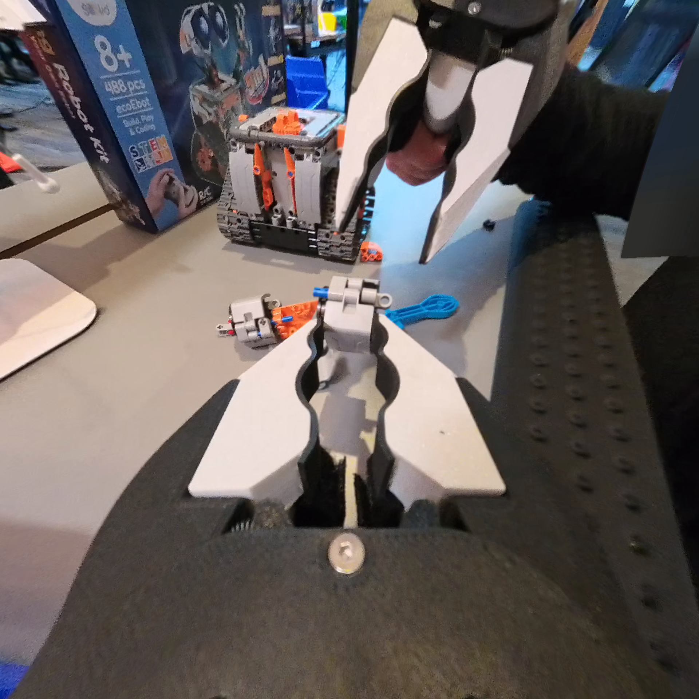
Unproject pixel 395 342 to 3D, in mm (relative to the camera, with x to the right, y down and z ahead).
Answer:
(17, -3, 111)

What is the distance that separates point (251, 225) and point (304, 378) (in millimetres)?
283

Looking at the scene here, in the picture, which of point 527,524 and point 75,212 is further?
point 75,212

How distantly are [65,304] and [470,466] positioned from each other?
358 millimetres

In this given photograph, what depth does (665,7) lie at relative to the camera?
1.472 m

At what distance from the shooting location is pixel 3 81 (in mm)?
3404

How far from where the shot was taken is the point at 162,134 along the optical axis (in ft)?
1.033

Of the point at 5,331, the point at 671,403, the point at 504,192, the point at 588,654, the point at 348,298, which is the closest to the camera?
the point at 588,654

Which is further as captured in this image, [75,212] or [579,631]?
[75,212]

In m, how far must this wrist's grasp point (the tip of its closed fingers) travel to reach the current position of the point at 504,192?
0.467

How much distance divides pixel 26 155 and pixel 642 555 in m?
3.867

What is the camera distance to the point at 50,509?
0.551 feet

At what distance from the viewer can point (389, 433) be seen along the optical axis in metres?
0.075

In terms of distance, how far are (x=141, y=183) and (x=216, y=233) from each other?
83 millimetres

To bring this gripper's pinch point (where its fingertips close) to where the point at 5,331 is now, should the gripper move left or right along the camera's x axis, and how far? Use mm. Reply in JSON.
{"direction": "left", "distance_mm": 288}

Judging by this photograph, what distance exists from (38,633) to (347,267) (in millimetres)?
327

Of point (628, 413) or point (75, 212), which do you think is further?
point (75, 212)

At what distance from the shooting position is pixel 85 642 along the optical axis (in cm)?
4.3

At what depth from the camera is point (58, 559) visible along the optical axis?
0.505 feet

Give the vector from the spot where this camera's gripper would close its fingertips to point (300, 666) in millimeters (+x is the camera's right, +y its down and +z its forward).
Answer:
(-7, 57, -113)

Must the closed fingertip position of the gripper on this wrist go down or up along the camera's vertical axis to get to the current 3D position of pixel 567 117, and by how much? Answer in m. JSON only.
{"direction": "up", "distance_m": 0.181}

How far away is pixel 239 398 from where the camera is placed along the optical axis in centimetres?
8.6

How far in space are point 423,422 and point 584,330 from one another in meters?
0.254

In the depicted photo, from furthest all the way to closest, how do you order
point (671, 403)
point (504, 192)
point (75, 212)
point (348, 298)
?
point (504, 192)
point (75, 212)
point (671, 403)
point (348, 298)

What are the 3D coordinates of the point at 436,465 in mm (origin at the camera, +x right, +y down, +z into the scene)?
(20, 27, 67)

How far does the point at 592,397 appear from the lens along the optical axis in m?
0.208

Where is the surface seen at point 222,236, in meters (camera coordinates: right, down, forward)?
(-0.154, -0.138, 0.358)
